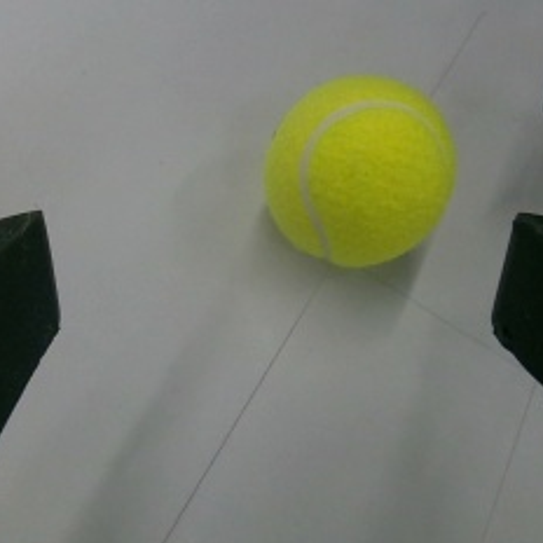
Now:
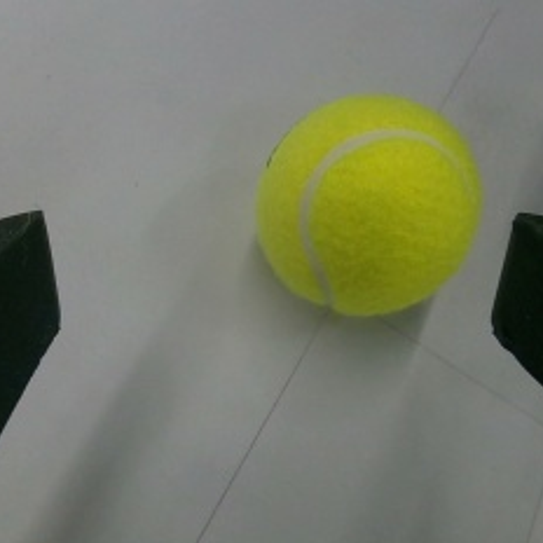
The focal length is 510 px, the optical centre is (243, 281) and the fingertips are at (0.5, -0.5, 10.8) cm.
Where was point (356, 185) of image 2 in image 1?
[345, 145]
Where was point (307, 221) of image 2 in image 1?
[306, 178]
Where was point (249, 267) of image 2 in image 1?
[258, 230]
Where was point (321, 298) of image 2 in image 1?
[320, 249]
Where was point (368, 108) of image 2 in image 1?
[356, 84]
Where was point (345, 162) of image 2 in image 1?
[336, 127]
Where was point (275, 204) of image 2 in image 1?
[278, 167]
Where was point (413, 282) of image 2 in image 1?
[396, 229]
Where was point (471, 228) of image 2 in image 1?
[447, 185]
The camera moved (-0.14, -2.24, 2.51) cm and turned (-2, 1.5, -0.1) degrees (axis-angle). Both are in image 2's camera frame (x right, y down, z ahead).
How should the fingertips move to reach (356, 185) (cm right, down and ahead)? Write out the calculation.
Same point in image 1: (345, 145)
Lens distortion: small
Corrected for the turn = (345, 145) rotated by (2, -1.5, 0.1) degrees = (332, 127)
Shift in y = 127 − 185 = -58 px
Pixels from centre = 127 − 281 = -154 px
Depth = (focal length × move down − pixels from centre × move ahead) / shift = (510 × (-2.24) − (-154) × 2.51) / (-58) = (-1142.4 − (-386.54)) / (-58) = -755.86 / (-58) = 13.0 cm
Right of the camera = (x − centre x) × depth / focal length = (356 − 243) × 13.0 / 510 = 2.9 cm
Down from the camera = (y − centre y) × depth / focal length = (185 − 281) × 13.0 / 510 = -2.4 cm
From the fingertips = (right, down, depth) − fingertips = (2.9, -2.4, 13.0) − (0.5, -0.5, 10.8) = (2.4, -1.9, 2.2) cm
Would the fingertips close on that exact spot? no
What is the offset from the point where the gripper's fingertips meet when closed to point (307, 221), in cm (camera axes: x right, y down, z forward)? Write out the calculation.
Same point in image 1: (306, 178)
Lens distortion: small
Corrected for the turn = (306, 178) rotated by (2, -1.5, 0.1) degrees = (293, 160)
Shift in y = 160 − 221 = -61 px
Pixels from centre = 160 − 281 = -121 px
Depth = (focal length × move down − pixels from centre × move ahead) / shift = (510 × (-2.24) − (-121) × 2.51) / (-61) = (-1142.4 − (-303.71)) / (-61) = -838.69 / (-61) = 13.7 cm
Right of the camera = (x − centre x) × depth / focal length = (307 − 243) × 13.7 / 510 = 1.7 cm
Down from the camera = (y − centre y) × depth / focal length = (221 − 281) × 13.7 / 510 = -1.6 cm
From the fingertips = (right, down, depth) − fingertips = (1.7, -1.6, 13.7) − (0.5, -0.5, 10.8) = (1.2, -1.1, 2.9) cm
Would the fingertips close on that exact spot? no
